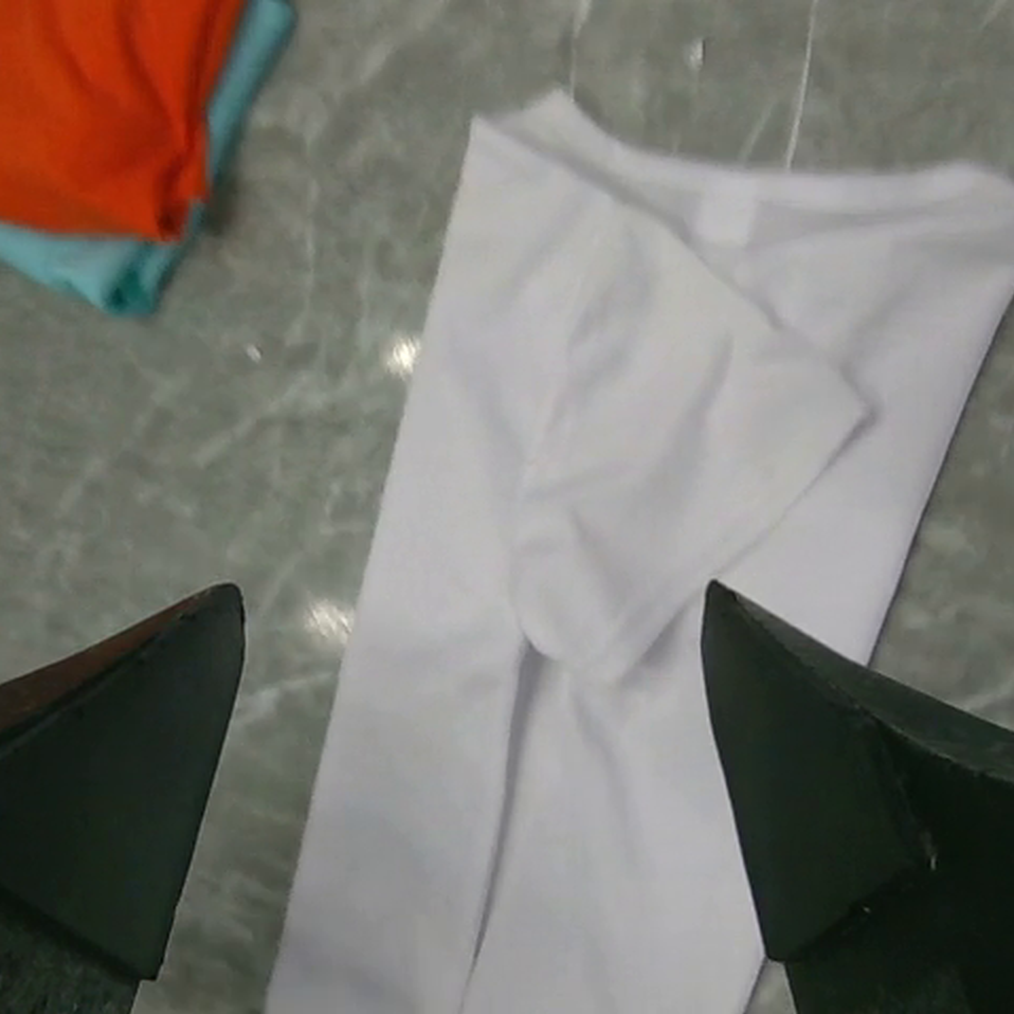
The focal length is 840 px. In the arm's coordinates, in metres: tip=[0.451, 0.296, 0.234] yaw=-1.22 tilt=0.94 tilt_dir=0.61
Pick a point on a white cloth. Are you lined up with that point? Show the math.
White cloth: pixel (695, 375)
Where the gripper would land if lowered vertically: (663, 554)
Offset right in the image ≈ 0.014 m
Offset up in the image ≈ 0.076 m
Image right, in the arm's axes = (cos(yaw), sin(yaw)) = (cos(-1.22), sin(-1.22)) = (0.344, -0.939)
Image up, in the arm's axes = (-sin(yaw), cos(yaw)) = (0.939, 0.344)
Move = offset right × image right + offset up × image up = 0.014 × (0.344, -0.939) + 0.076 × (0.939, 0.344) = (0.076, 0.013) m
New position = tip + move = (0.451, 0.296) + (0.076, 0.013) = (0.527, 0.309) m
Distance to move = √(0.076² + 0.013²) = 0.077 m
Lined up (within 0.02 m)? 0.077 ≥ 0.02, so no
